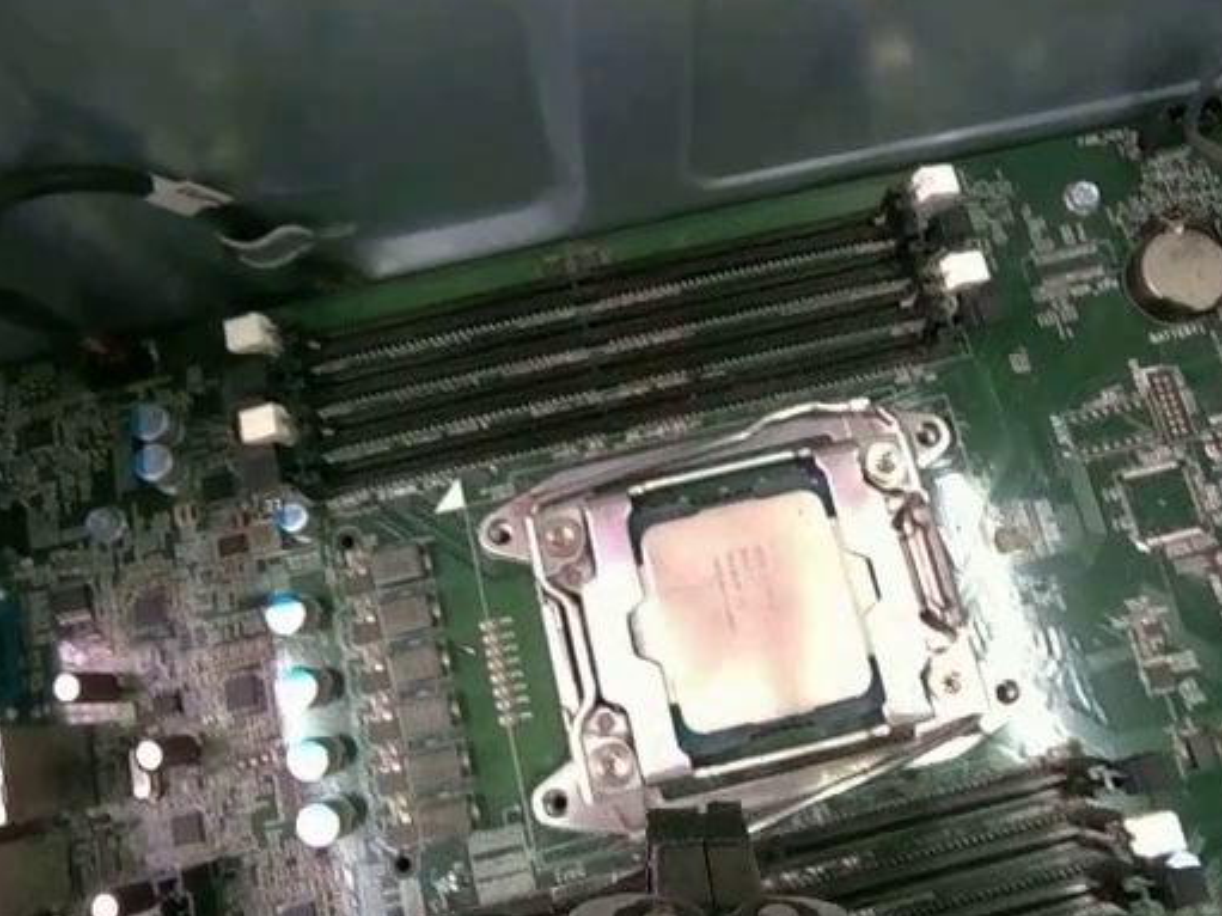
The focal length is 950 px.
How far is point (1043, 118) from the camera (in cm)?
21.5
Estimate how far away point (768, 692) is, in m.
0.186
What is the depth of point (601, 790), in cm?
18.5
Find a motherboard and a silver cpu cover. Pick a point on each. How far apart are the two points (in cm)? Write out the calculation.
Motherboard: at (936, 515), depth ≈ 20.2 cm
Silver cpu cover: at (759, 630), depth ≈ 18.9 cm
Offset in the image plane ≈ 4.5 cm
Depth offset = 20.2 − 18.9 = 1.3 cm
Distance = √(offset in the image plane² + depth offset²) = √(4.5² + 1.3²) = 4.7 cm
